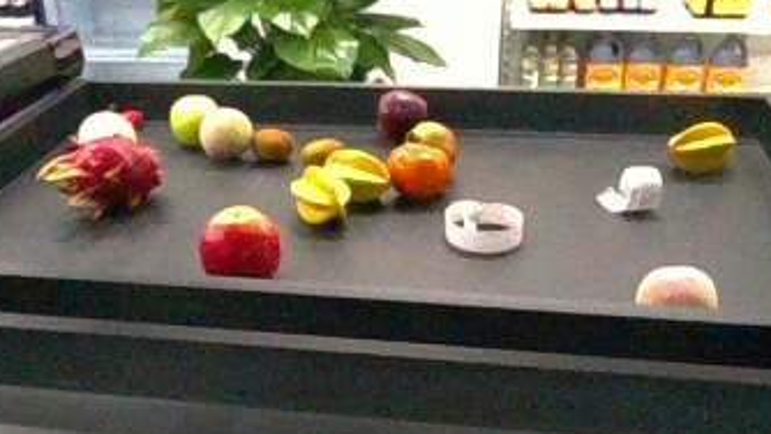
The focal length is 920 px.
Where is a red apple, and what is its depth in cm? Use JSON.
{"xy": [238, 241], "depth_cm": 106.2}
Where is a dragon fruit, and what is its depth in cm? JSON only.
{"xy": [114, 171], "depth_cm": 124.7}
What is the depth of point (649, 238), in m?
1.188
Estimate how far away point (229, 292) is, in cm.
95.3
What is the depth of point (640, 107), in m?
1.497
